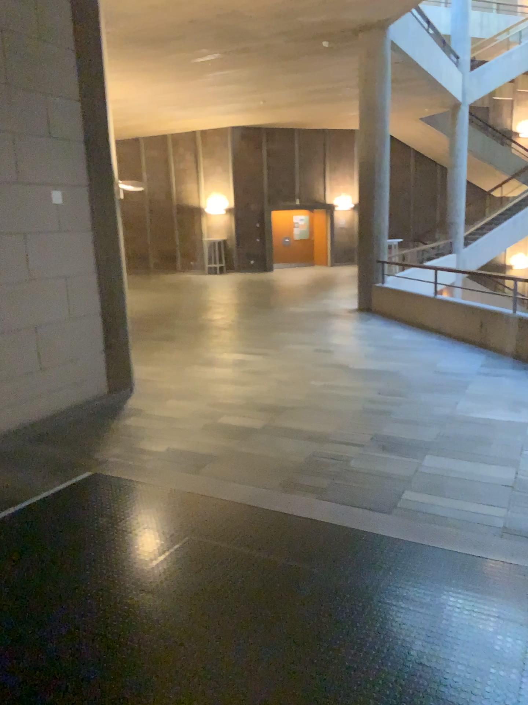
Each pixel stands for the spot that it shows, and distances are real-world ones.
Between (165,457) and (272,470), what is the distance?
2.69 feet

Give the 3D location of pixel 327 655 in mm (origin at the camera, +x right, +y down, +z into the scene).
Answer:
(241, 1163, 2211)

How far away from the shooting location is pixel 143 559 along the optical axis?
2887 mm

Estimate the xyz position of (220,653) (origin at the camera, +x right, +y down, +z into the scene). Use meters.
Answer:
(-0.16, 1.16, 2.23)

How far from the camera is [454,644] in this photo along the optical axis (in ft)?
7.43

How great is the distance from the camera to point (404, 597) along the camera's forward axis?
101 inches

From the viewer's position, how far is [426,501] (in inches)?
138

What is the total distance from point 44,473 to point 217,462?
3.92ft

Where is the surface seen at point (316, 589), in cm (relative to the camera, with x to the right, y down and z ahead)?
(24, 109, 263)

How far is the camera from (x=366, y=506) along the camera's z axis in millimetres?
3465

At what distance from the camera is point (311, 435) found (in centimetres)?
466

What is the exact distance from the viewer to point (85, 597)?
2568 millimetres

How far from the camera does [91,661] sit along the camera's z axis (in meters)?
2.18

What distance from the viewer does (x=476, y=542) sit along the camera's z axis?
305 centimetres

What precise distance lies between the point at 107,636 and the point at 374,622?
1.07 metres
